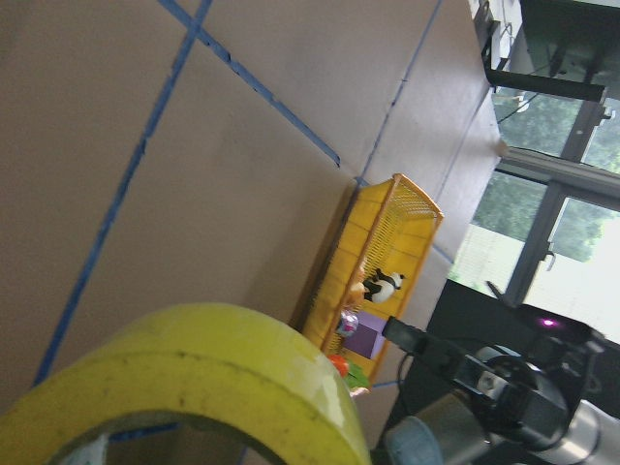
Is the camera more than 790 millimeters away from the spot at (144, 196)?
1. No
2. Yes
1
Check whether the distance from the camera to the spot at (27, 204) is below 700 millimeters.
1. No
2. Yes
2
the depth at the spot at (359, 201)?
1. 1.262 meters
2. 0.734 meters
2
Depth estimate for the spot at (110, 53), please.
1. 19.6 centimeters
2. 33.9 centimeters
2
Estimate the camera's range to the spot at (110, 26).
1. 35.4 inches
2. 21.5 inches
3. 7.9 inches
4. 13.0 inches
4
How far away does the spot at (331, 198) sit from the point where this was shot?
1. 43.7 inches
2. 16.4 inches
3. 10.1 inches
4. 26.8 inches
4
